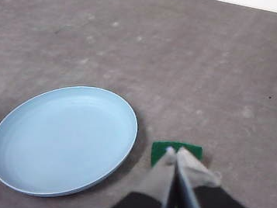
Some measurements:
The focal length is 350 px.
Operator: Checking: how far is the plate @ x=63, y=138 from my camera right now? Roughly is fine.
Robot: 524 mm
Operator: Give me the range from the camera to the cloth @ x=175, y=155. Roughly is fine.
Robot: 124 mm
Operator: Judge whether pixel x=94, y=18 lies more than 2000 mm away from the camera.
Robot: No
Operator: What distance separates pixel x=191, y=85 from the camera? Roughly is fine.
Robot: 595 mm
